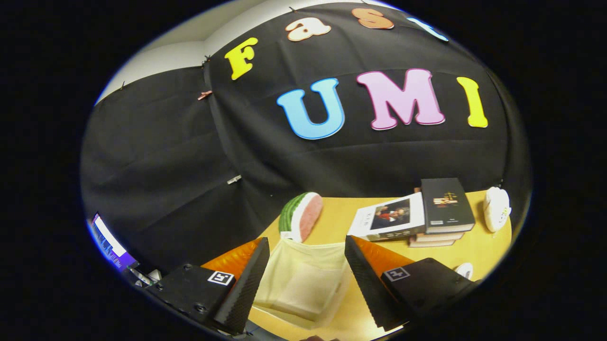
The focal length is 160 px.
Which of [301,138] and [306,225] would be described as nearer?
[306,225]

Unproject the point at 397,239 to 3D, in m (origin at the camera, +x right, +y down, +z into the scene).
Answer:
(0.308, 0.251, 0.434)

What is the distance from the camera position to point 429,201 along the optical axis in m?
0.39

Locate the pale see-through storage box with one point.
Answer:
[303,284]

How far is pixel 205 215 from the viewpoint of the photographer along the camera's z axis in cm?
85.4

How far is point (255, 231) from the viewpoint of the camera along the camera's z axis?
1.14 metres

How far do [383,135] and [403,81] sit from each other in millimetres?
329

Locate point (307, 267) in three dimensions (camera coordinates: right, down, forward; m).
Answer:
(-0.004, 0.340, 0.425)

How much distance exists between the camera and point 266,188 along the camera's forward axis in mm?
1125

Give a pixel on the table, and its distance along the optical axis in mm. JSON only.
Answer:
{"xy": [341, 218], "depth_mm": 659}

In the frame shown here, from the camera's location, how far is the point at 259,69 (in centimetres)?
69.0

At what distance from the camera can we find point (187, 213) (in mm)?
751

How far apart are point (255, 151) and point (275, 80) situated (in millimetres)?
552

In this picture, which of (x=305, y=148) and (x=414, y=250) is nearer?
(x=414, y=250)

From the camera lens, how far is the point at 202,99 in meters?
0.89

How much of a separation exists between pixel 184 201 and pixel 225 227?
0.36 metres

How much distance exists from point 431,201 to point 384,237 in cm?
20.9

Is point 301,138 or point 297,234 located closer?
point 297,234

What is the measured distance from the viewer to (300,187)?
1.00 m

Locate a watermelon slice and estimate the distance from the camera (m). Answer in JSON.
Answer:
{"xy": [301, 216], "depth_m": 0.589}
